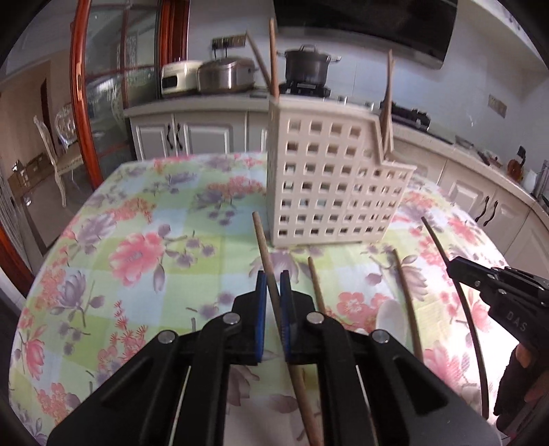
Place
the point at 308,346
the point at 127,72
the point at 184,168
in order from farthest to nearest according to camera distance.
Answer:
the point at 127,72
the point at 184,168
the point at 308,346

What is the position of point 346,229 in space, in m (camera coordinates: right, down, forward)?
(0.080, 0.004, 0.226)

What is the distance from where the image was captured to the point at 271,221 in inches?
8.51

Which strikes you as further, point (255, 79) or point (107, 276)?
point (255, 79)

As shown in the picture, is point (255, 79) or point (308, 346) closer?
point (308, 346)

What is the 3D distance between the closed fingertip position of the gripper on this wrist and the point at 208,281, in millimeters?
91

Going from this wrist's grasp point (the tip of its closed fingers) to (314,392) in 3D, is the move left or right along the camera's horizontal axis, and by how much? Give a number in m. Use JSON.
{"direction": "right", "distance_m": 0.030}

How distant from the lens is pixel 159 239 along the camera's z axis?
0.761ft

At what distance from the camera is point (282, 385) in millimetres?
123

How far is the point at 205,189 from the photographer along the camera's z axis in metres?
0.326

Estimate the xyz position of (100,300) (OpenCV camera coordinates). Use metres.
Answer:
(-0.181, 0.077, 0.155)

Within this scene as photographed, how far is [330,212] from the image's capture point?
0.206m

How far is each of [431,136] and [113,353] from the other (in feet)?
2.958

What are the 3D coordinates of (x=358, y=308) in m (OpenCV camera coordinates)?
(0.079, 0.077, 0.177)

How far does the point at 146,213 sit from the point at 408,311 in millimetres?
353

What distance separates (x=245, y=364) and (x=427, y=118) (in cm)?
98.6

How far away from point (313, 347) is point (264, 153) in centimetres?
44.3

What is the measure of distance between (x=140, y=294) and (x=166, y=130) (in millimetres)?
950

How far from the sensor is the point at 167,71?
2.776 feet

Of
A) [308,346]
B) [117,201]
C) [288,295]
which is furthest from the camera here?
[117,201]

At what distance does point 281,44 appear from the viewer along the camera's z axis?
0.906m

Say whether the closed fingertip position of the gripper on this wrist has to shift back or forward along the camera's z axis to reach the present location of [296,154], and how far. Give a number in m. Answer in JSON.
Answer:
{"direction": "forward", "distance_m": 0.032}

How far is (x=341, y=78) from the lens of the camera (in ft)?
3.074

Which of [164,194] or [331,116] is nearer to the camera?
[331,116]

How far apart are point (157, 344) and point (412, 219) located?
1.200 feet

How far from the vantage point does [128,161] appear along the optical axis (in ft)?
3.848

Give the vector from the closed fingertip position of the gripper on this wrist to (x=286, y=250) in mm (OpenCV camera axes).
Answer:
(14, -8, 101)
